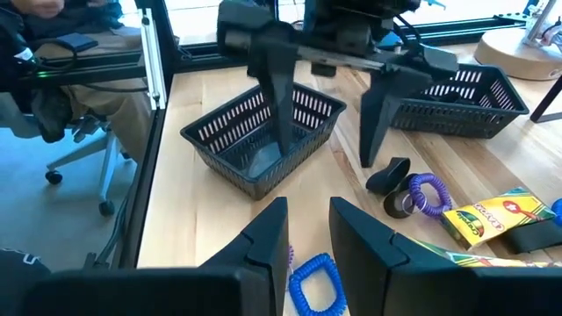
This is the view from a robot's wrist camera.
<question>With x right, y down, z forward as the camera axes, give the position of the small blue coil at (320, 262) relative to the gripper's fingertips in inches.</question>
<answer>[0.7, 2.8, 5.2]</answer>
<question>Report the 3D vector pointing from the gripper's fingertips to the yellow Crayola packet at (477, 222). Axes: x right, y down, z forward. Units: inches.</question>
<answer>[6.3, 1.6, 5.8]</answer>
